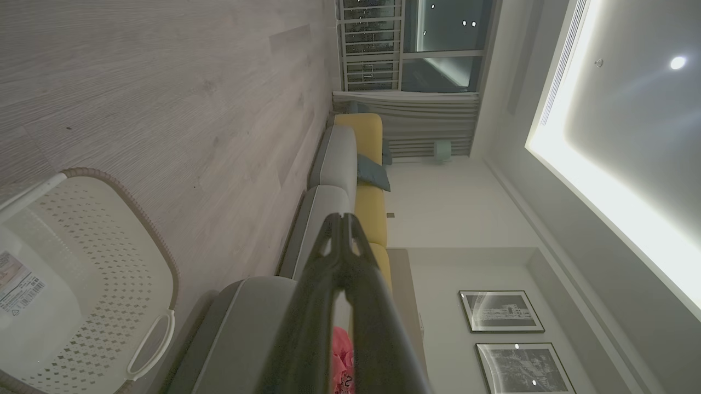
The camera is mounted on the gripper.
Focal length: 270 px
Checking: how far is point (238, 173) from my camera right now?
41.3 in
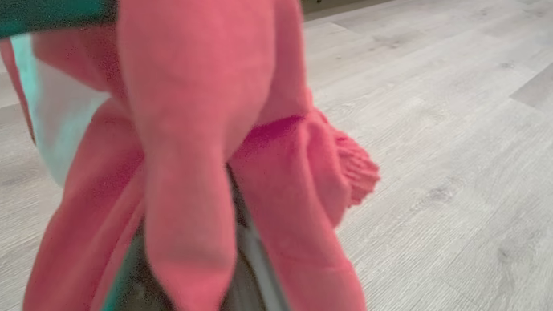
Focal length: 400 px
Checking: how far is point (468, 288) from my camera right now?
32.1 in
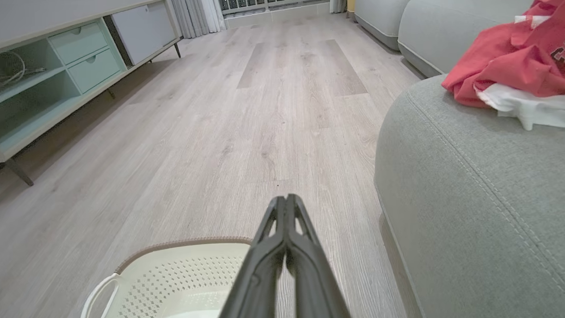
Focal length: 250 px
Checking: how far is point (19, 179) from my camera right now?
46.4 in
